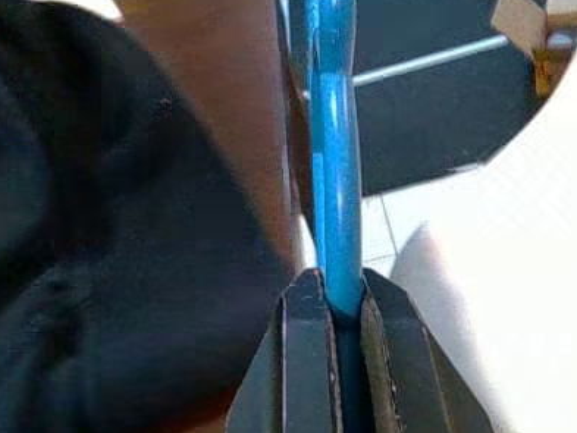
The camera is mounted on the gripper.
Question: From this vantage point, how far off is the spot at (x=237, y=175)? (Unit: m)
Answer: ~0.276 metres

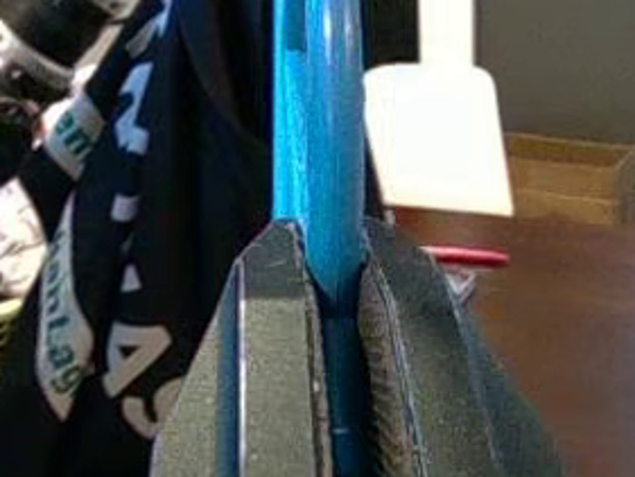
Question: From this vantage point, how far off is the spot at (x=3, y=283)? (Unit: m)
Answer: ~0.580 metres

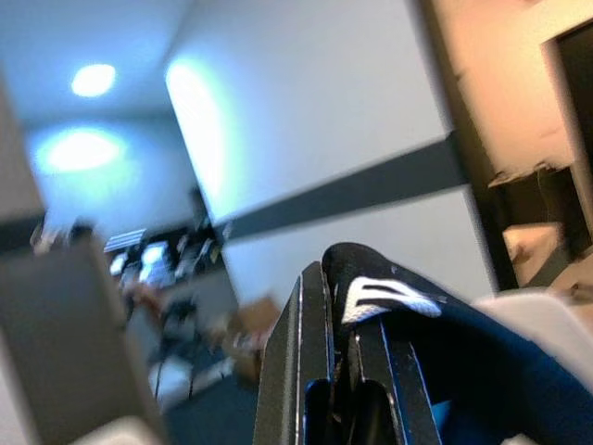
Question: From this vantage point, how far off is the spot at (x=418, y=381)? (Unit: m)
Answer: ~0.064 metres

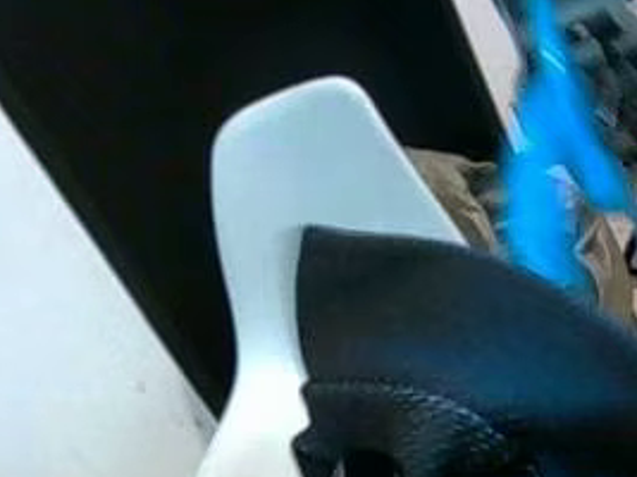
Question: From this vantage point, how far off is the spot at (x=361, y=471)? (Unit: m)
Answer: ~0.089 metres

